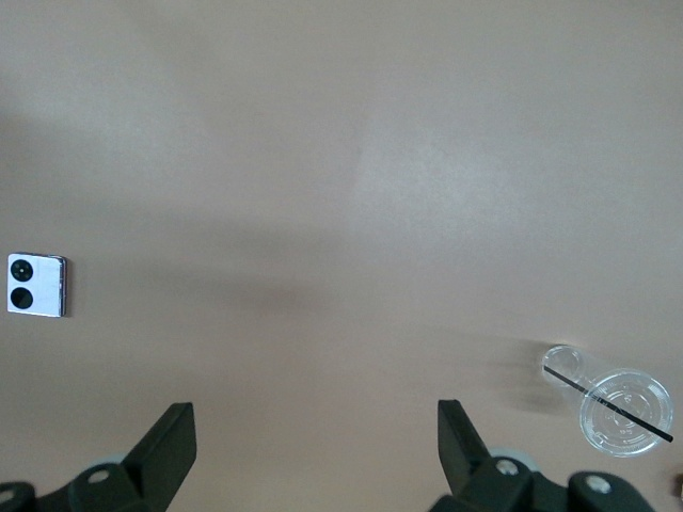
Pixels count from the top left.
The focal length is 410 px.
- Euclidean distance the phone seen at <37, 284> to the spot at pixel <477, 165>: 0.630 metres.
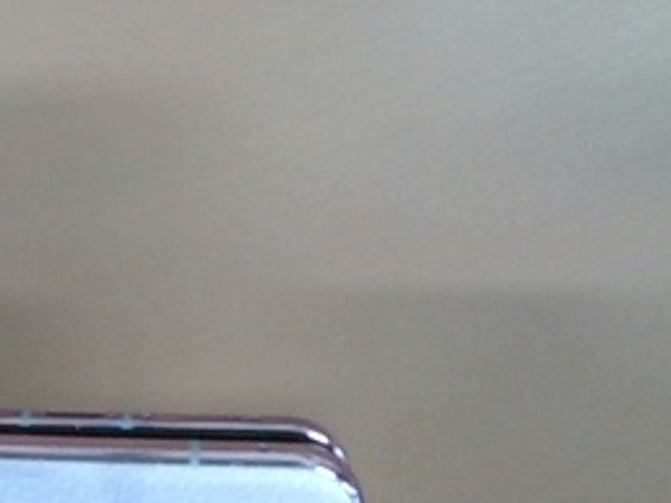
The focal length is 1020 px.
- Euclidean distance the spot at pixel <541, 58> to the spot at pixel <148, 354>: 0.123 metres.
